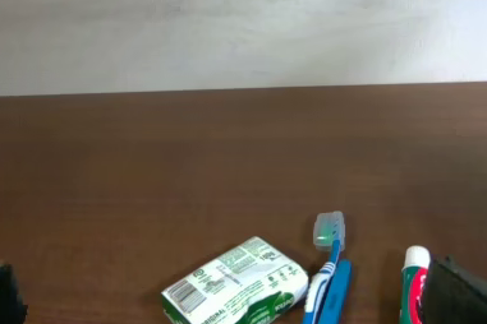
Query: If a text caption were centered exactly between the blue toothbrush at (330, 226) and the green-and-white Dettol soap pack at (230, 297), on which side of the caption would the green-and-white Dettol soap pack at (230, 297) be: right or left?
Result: Left
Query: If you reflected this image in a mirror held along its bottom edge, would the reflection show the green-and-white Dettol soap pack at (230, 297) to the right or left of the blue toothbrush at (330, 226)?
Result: Left
